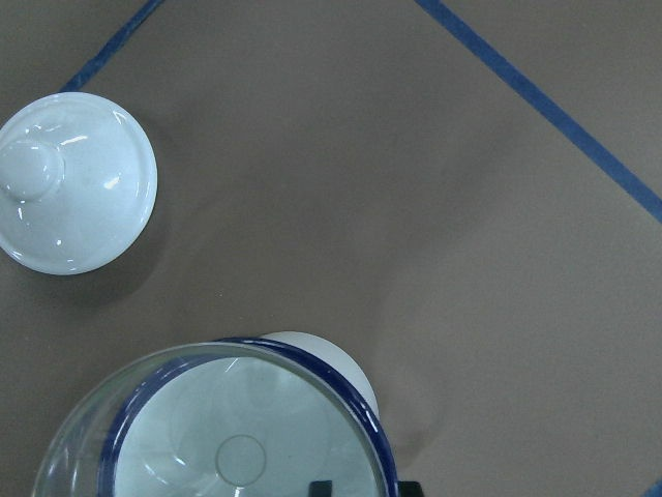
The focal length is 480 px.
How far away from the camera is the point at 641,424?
0.251 metres

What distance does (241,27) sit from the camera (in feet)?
0.945

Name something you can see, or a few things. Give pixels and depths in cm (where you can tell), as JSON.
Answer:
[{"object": "funnel", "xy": [223, 440], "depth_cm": 19.9}, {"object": "cup", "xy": [317, 350]}]

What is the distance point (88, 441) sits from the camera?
185 millimetres

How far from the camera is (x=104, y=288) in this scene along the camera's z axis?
284 mm

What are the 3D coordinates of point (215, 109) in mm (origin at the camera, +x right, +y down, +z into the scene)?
(-69, -84, 286)

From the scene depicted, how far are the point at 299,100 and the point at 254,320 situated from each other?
13.0cm

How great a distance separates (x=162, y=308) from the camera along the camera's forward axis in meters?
0.280

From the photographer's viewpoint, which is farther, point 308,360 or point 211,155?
point 211,155

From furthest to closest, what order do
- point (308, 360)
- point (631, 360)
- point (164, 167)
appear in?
point (164, 167) → point (631, 360) → point (308, 360)

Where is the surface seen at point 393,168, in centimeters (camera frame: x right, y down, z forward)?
(3.5, -4.7, 27.3)

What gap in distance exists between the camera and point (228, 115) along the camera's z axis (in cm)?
28.5

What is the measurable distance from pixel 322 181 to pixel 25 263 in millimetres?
175

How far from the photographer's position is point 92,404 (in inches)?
7.36

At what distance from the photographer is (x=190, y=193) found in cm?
28.4

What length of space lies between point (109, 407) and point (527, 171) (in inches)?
9.25

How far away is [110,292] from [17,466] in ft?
0.379

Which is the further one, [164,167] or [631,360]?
[164,167]
